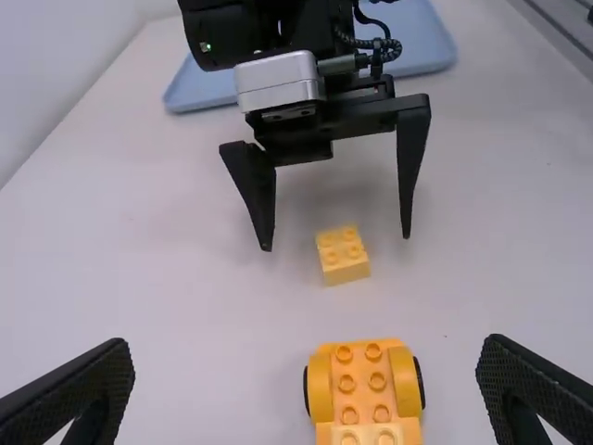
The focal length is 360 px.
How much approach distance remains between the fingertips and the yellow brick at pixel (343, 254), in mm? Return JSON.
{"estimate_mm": 147}
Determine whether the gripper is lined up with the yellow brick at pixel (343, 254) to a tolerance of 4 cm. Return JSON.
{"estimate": false}
